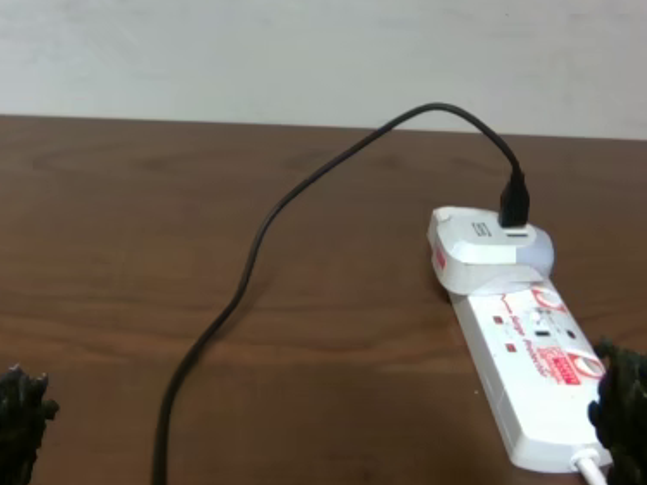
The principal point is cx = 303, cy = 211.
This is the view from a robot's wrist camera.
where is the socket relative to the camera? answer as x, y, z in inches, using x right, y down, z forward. (4.8, 3.0, 11.9)
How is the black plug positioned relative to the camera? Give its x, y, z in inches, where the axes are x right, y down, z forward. (5.1, 0.1, 13.5)
